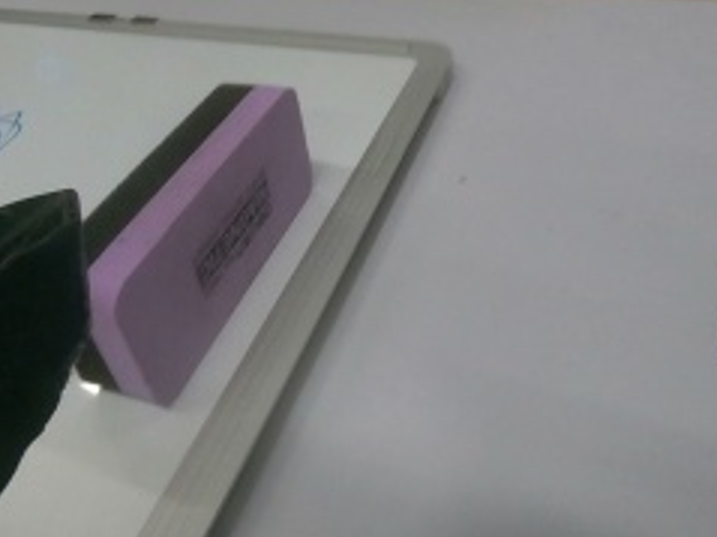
**If you ran np.fliplr on the photo, which side would the eraser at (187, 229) appear on, left or right?**
right

**Moving sideways at a steady speed, the eraser would exit the picture slowest by heading which way, right or left?**
right

